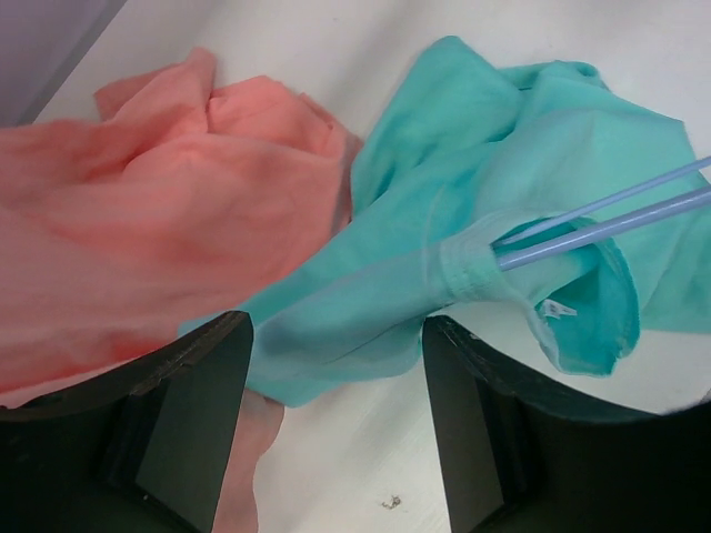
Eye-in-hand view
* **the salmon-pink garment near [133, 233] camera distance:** 0.39 metres
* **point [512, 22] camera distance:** 0.41 metres
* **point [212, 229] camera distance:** 0.40 metres
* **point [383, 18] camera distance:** 0.44 metres
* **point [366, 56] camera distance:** 0.43 metres
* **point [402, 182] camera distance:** 0.37 metres
